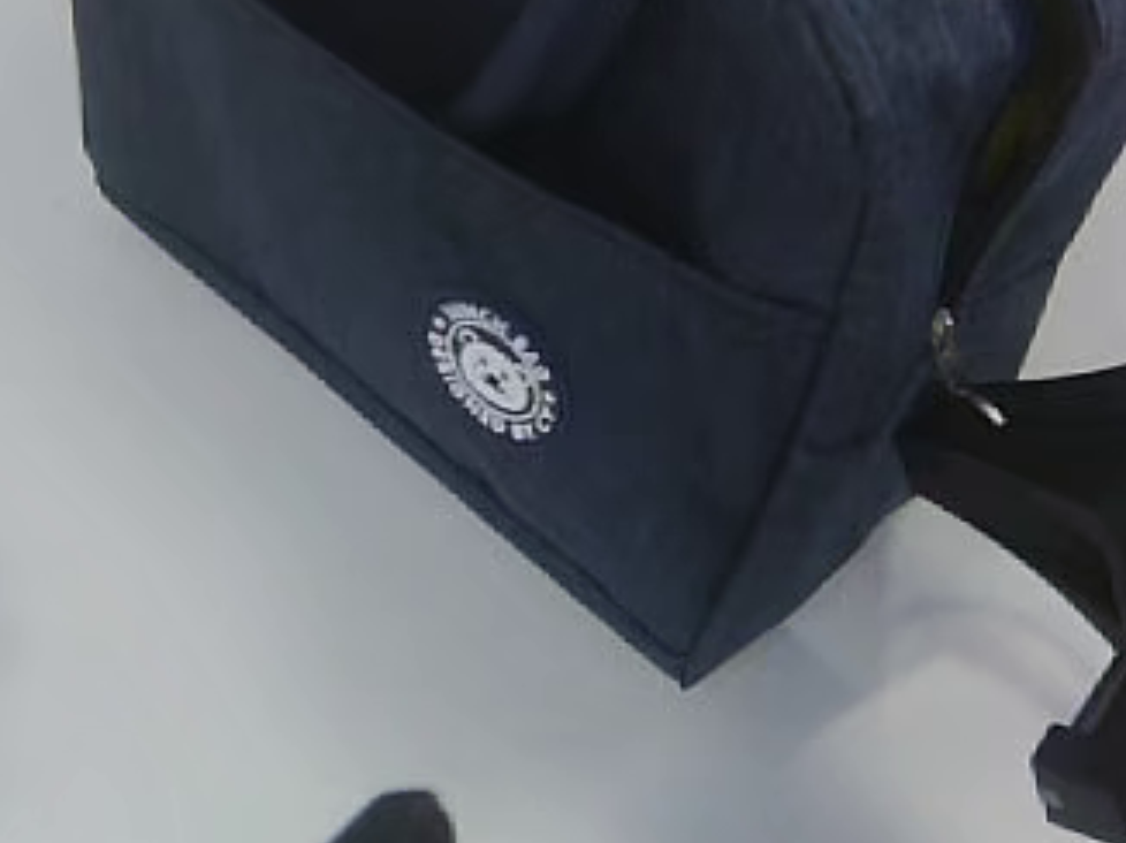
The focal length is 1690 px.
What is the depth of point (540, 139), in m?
0.309
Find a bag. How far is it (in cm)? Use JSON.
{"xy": [640, 70], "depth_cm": 28.6}
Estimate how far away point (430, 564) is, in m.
0.417
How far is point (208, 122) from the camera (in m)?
0.377
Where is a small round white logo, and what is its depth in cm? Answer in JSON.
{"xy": [495, 371], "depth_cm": 35.7}
